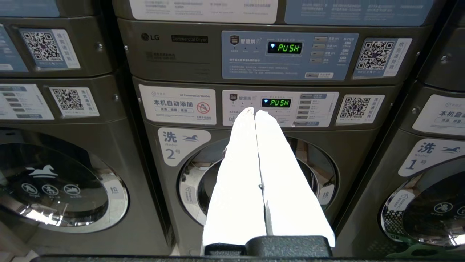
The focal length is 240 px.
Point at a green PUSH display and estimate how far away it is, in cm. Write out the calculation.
Location: (280, 103)
Edges: (261, 102), (290, 103)
Apparent span = sqrt((290 - 261)^2 + (103 - 102)^2) = 29 px
True span ≈ 7.0 cm
Distance from the camera = focal length * true span / apparent span = 240 * 7.0 / 29 = 57.9 cm
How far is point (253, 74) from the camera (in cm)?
52.8
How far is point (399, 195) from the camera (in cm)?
76.1
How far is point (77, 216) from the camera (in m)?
0.925
